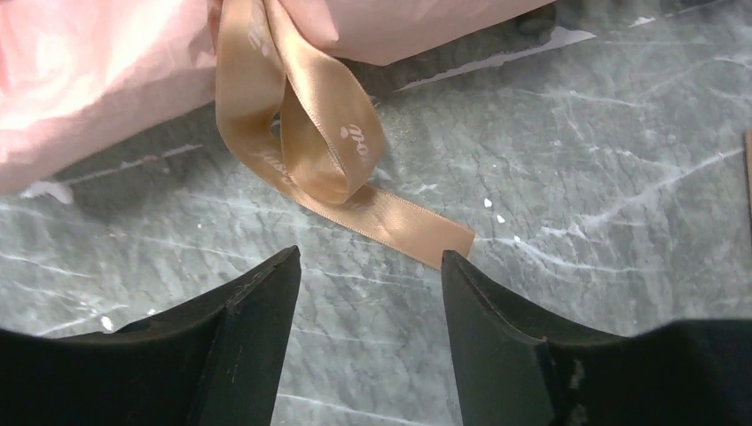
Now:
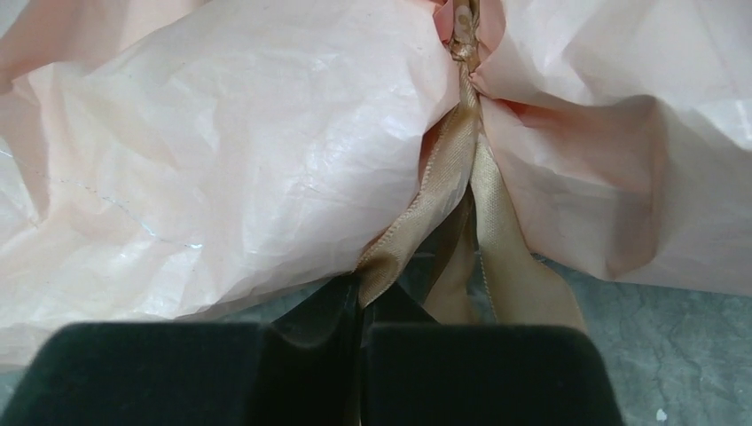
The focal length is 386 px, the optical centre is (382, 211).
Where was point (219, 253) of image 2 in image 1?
[101, 68]
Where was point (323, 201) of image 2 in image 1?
[151, 23]
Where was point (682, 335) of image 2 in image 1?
[489, 139]
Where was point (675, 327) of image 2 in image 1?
[483, 134]
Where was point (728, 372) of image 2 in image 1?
[527, 159]
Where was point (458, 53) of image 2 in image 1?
out of view
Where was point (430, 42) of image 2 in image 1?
out of view
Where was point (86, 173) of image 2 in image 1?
[26, 60]
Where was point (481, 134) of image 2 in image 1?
out of view
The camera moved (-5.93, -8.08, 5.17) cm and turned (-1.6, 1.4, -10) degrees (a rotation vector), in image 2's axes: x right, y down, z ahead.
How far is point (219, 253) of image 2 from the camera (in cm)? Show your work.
Match in image 1: (101, 68)
Lens distortion: small
With the camera's turn undone = (101, 68) rotated by (1.6, -1.4, 10) degrees = (114, 4)
Parallax in y = 4 - 253 = -249 px
Pixels from centre = 4 - 211 = -207 px
Depth = (focal length * move down - pixels from centre * move ahead) / parallax = (386 * (-8.08) - (-207) * 5.17) / (-249) = (-3118.88 - (-1070.19)) / (-249) = -2048.69 / (-249) = 8.2 cm
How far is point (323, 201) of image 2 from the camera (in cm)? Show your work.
Match in image 1: (151, 23)
Lens distortion: small
With the camera's turn undone = (151, 23) rotated by (1.6, -1.4, 10) degrees = (173, -33)
Parallax in y = -33 - 201 = -234 px
Pixels from centre = -33 - 211 = -244 px
Depth = (focal length * move down - pixels from centre * move ahead) / parallax = (386 * (-8.08) - (-244) * 5.17) / (-234) = (-3118.88 - (-1261.48)) / (-234) = -1857.4 / (-234) = 7.9 cm
